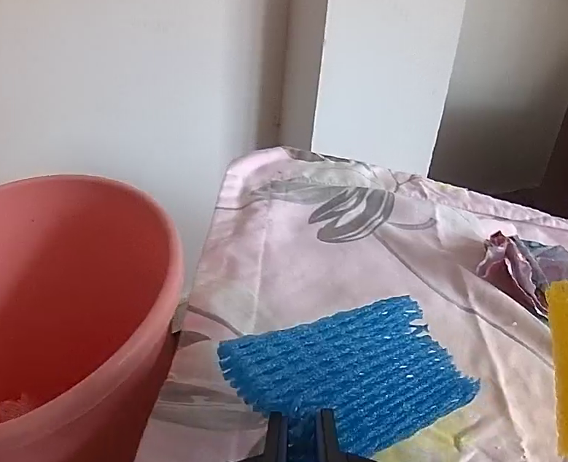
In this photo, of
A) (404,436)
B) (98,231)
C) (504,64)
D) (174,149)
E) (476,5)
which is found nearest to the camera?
(404,436)

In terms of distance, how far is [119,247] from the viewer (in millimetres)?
305

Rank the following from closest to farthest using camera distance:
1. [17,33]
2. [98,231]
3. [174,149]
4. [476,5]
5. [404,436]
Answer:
[404,436] < [98,231] < [17,33] < [174,149] < [476,5]

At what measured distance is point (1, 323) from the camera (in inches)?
12.44

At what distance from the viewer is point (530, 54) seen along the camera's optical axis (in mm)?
1145

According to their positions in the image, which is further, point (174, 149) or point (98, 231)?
point (174, 149)

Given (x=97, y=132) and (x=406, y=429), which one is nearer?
(x=406, y=429)

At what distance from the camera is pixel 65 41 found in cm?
52.4

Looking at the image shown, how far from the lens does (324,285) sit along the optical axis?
28.3 cm

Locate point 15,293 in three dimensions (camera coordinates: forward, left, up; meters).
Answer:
(0.320, 0.221, -0.042)

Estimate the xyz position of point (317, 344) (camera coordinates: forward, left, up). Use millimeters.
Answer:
(144, -11, -37)

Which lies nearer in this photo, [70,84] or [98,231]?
[98,231]

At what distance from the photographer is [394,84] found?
2.261 ft

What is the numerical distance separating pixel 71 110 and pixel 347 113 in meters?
0.410

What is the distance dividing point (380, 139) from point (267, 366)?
2.168 feet

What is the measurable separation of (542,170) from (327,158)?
1.450 meters

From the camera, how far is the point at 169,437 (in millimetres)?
172

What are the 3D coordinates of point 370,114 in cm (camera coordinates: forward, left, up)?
(69.9, -13.5, 19.0)

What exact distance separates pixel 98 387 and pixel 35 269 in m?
0.206

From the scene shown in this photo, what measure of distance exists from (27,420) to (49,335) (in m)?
0.226

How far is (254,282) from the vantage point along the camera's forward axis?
0.271 m

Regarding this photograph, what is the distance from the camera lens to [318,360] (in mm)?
138

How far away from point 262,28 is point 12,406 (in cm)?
60.6
